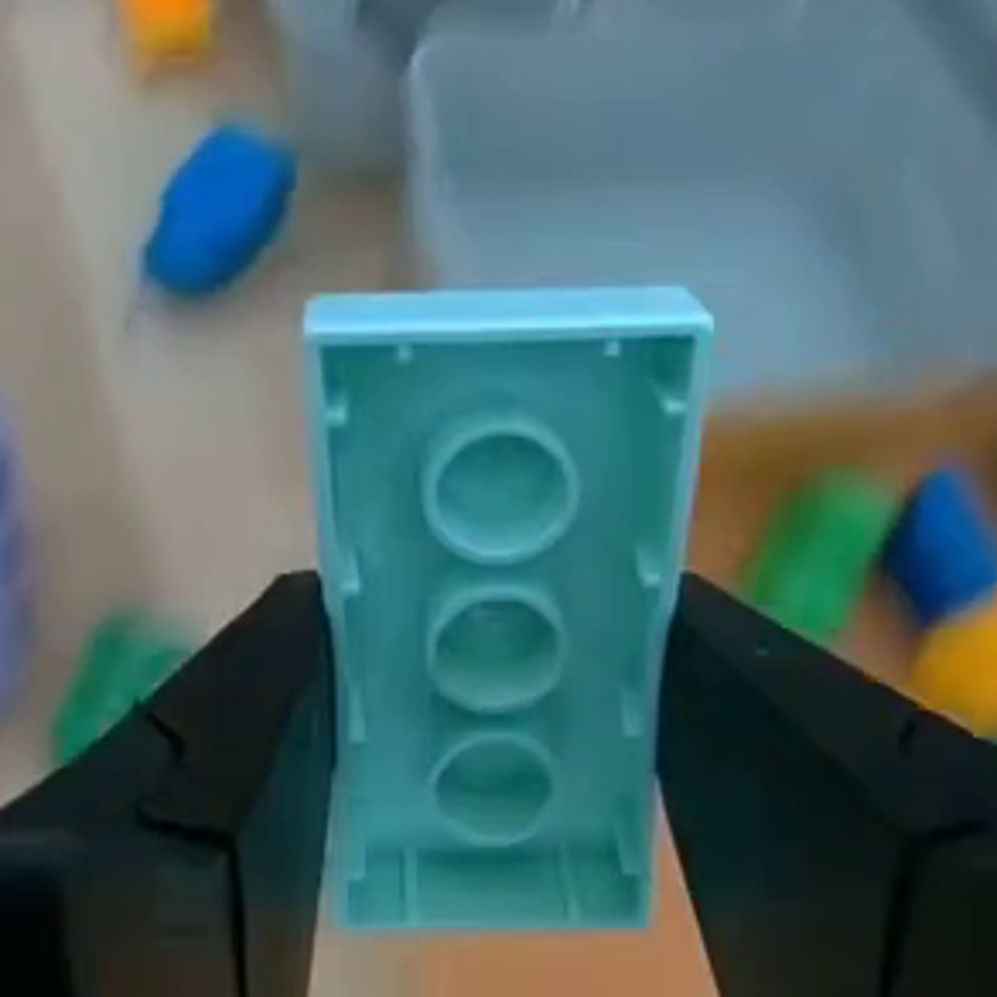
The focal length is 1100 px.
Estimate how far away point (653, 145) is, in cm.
43.2
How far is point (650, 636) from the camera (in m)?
0.096
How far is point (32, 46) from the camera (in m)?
0.437
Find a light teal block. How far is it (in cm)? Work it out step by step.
Position in the image: (500, 595)
Edges: (328, 614), (673, 607)
Size in pixels = √((673 - 328)² + (614 - 607)²) = 345 px
Actual size ≈ 3.0 cm
Distance = focal length × actual size / size in pixels = 1100 × 3.0 / 345 = 9.6 cm
